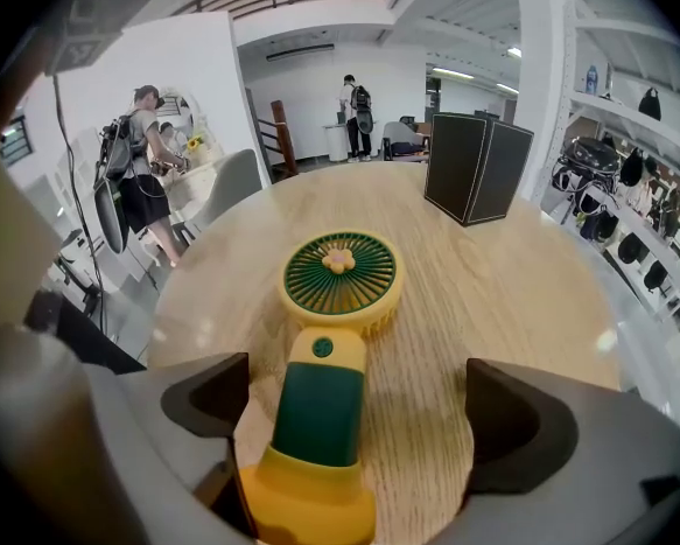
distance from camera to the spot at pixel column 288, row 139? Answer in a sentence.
That's 2606 mm.
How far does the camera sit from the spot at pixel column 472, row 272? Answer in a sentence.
I'd estimate 134 mm.
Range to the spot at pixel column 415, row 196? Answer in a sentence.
That's 249 mm.
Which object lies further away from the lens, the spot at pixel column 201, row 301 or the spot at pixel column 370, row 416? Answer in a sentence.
The spot at pixel column 201, row 301 is deeper.
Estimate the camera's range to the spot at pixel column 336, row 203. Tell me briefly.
Roughly 260 mm from the viewpoint.
